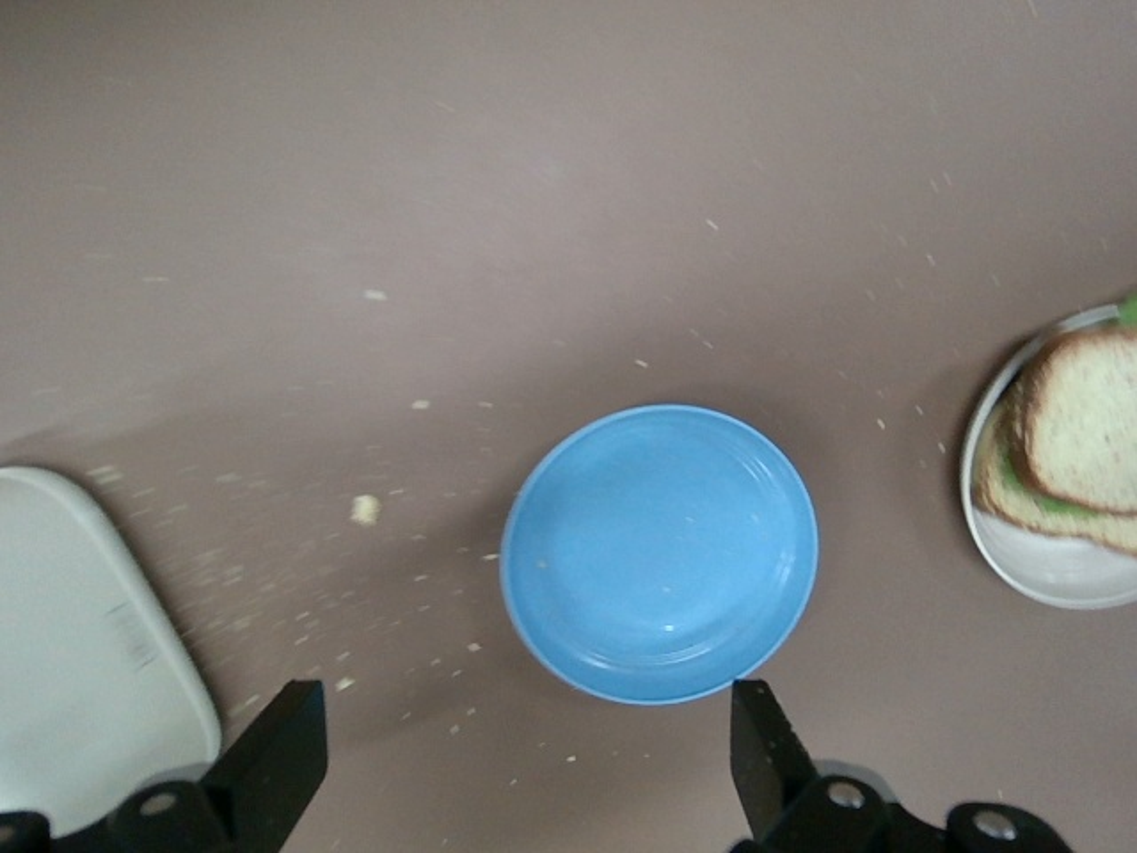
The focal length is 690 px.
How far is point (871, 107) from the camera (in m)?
0.405
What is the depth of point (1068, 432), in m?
0.397
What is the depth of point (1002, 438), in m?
0.426
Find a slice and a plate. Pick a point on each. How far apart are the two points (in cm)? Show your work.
Slice: pixel (1075, 395), depth: about 39.3 cm
Plate: pixel (661, 542), depth: about 44.5 cm
Gap in the image plane: about 25.0 cm
Depth gap = 44.5 - 39.3 = 5.2 cm
Distance = sqrt(gap in the image plane^2 + depth gap^2) = sqrt(25.0^2 + 5.2^2) = 25.5 cm
